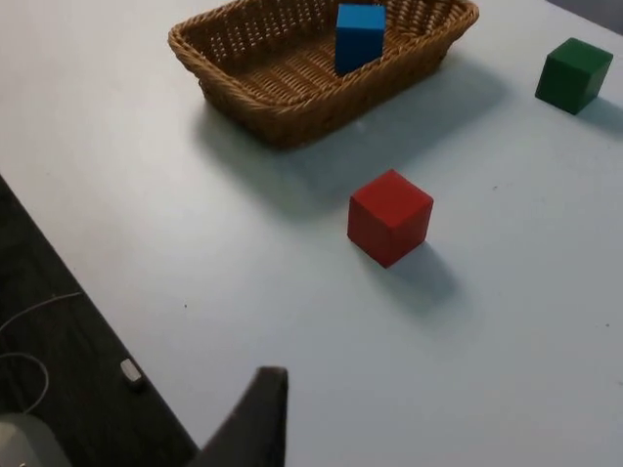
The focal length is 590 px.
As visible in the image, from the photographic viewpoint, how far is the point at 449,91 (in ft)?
2.18

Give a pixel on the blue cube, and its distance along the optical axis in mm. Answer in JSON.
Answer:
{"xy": [359, 36], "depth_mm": 631}

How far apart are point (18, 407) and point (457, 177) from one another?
3.757 ft

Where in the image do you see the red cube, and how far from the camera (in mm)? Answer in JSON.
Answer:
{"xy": [390, 216], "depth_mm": 468}

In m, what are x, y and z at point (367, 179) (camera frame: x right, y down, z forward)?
(0.053, -0.052, 0.571)

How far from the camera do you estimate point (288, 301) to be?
0.48 meters

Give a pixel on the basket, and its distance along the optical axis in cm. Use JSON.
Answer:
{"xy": [283, 106], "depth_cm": 52.6}

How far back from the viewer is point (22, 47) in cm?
72.5

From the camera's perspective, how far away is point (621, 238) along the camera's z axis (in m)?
0.52

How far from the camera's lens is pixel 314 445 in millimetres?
397

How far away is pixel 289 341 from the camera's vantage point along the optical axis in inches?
17.76

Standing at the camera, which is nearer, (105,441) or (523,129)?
(523,129)

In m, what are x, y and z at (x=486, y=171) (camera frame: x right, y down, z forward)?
(0.168, -0.060, 0.578)

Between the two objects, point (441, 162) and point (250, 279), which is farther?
point (441, 162)

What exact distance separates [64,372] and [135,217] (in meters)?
0.96

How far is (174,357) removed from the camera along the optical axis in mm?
443

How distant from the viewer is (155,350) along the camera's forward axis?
0.45 m

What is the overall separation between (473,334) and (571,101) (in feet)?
1.02

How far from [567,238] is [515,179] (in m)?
0.08

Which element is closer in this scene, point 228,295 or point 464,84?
point 228,295
